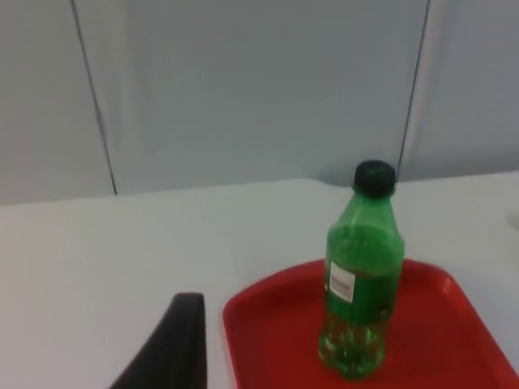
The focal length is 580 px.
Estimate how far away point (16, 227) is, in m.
0.741
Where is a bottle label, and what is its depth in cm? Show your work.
Location: (362, 299)
Edge pixels: (324, 290), (395, 298)
Size in pixels = sqrt((395 - 324)**2 + (298 - 290)**2) = 71 px
Real size ~ 5.7 cm
Distance from the camera = focal length * real size / size in pixels = 580 * 5.7 / 71 = 46.6 cm
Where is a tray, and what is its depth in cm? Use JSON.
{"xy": [440, 346], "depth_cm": 57.8}
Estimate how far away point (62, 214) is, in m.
0.756
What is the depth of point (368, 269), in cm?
45.3
